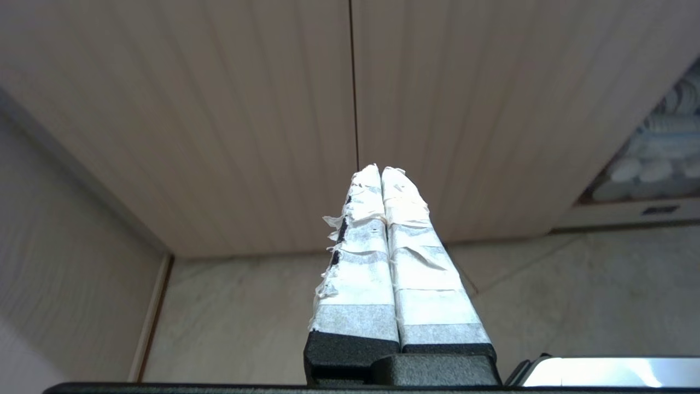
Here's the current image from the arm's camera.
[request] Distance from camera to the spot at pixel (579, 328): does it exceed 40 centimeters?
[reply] yes
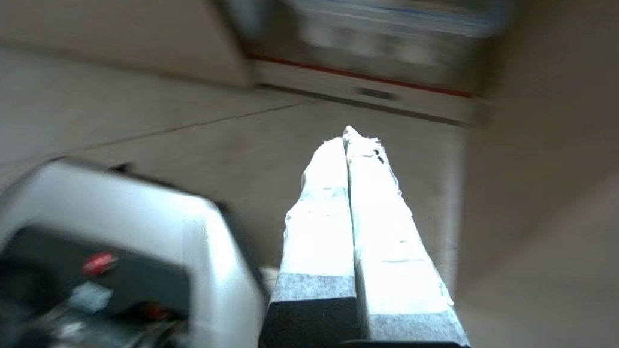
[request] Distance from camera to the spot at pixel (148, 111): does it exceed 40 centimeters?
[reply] yes
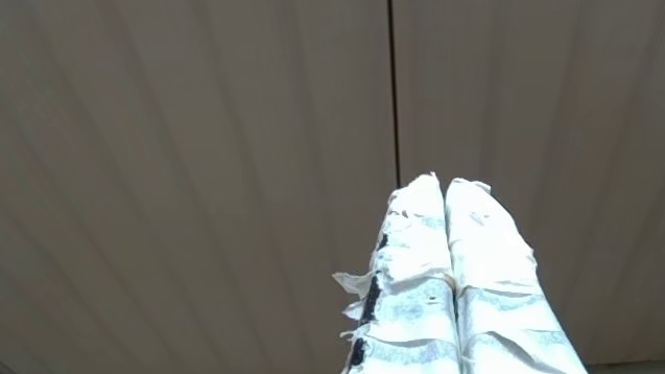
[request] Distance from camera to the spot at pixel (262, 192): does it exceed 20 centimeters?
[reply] yes
